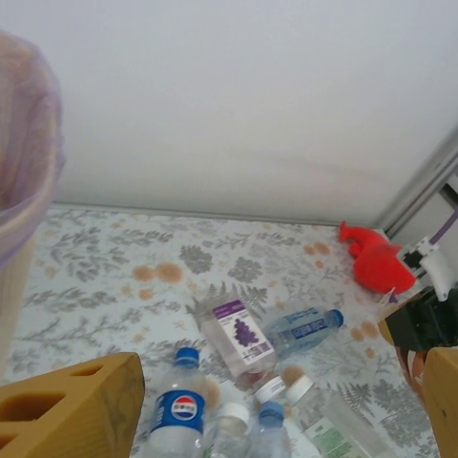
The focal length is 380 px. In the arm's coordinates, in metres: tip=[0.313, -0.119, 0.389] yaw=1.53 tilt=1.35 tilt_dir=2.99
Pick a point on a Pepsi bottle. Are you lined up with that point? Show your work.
Pepsi bottle: at (182, 405)
Spot straight below the gripper: below the picture
Offset right in the picture ≈ 0.043 m
Offset up in the picture ≈ 0.137 m
Picture right, in the arm's axes = (cos(yaw), sin(yaw)) = (cos(1.53), sin(1.53)) = (0.041, 0.999)
Picture up, in the arm's axes = (-sin(yaw), cos(yaw)) = (-0.999, 0.041)
Move = offset right · picture right + offset up · picture up = 0.043 · (0.041, 0.999) + 0.137 · (-0.999, 0.041) = (-0.135, 0.049) m
Target = tip + move = (0.313, -0.119) + (-0.135, 0.049) = (0.178, -0.070) m
Distance to move = √((-0.135)² + 0.049²) = 0.144 m
Lined up (within 0.02 m)? 0.144 ≥ 0.02, so no
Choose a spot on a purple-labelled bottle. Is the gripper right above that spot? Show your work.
Purple-labelled bottle: at (237, 334)
Spot straight below the gripper: below the picture
Offset right in the picture ≈ 0.103 m
Offset up in the picture ≈ 0.256 m
Picture right, in the arm's axes = (cos(yaw), sin(yaw)) = (cos(1.53), sin(1.53)) = (0.041, 0.999)
Picture up, in the arm's axes = (-sin(yaw), cos(yaw)) = (-0.999, 0.041)
Move = offset right · picture right + offset up · picture up = 0.103 · (0.041, 0.999) + 0.256 · (-0.999, 0.041) = (-0.252, 0.113) m
Target = tip + move = (0.313, -0.119) + (-0.252, 0.113) = (0.061, -0.006) m
Distance to move = √((-0.252)² + 0.113²) = 0.276 m
Lined up (within 0.02 m)? 0.276 ≥ 0.02, so no
